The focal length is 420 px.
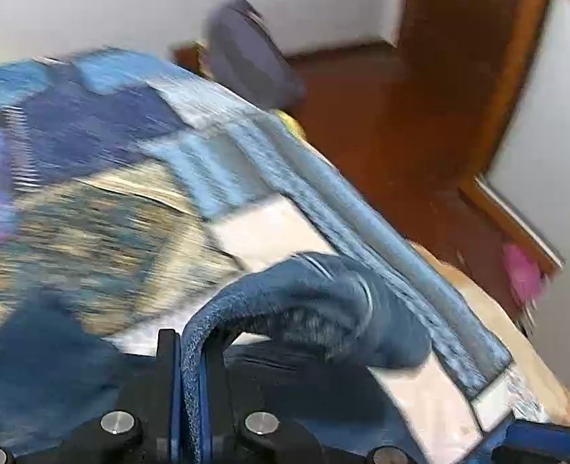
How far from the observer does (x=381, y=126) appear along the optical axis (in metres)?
1.604

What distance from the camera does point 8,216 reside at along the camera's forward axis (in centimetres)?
33.2

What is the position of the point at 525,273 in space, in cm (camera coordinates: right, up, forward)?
(76.2, -11.9, 112.7)

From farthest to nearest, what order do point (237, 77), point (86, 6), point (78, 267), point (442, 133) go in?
point (442, 133) → point (237, 77) → point (86, 6) → point (78, 267)

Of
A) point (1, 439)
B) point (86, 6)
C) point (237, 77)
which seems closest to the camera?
point (1, 439)

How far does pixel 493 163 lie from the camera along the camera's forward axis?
4.003 ft

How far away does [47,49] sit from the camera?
3.722 feet

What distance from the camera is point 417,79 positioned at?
195.1cm

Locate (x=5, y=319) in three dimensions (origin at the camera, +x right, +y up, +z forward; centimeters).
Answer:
(-18.9, -6.2, 23.2)

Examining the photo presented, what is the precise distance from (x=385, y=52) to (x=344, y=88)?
1.892 ft

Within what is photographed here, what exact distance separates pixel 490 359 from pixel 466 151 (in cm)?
144.6

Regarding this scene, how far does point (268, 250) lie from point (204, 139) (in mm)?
173

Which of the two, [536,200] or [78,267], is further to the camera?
[536,200]

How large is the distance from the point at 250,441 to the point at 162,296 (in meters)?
0.269

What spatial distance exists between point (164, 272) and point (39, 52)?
1.240 meters

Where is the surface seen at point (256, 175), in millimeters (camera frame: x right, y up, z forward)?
(-29, 60, 440)

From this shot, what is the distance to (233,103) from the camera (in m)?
0.530

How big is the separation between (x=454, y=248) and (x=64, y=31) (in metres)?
1.442

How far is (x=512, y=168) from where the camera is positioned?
1162 mm

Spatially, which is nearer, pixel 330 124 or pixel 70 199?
pixel 70 199

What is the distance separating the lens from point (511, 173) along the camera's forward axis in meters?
1.172

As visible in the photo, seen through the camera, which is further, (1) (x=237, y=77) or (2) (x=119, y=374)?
(1) (x=237, y=77)

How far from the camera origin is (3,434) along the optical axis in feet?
0.743
